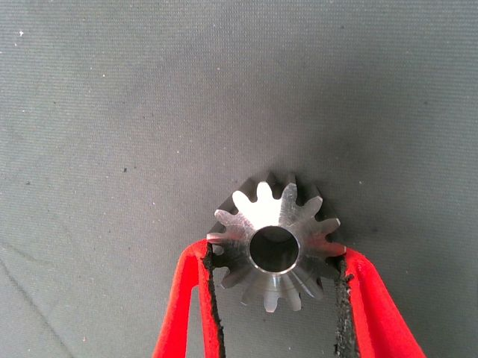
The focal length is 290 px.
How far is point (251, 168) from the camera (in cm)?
10.9
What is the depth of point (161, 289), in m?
0.127
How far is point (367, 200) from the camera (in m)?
0.104
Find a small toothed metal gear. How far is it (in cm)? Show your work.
Pixel: (276, 246)
Opposite edges: (258, 184), (299, 309)
Apparent size = √((299 − 258)² + (309 − 184)²) = 132 px
Actual size ≈ 4.1 cm
Distance from the camera = focal length × actual size / apparent size = 290 × 4.1 / 132 = 9.0 cm
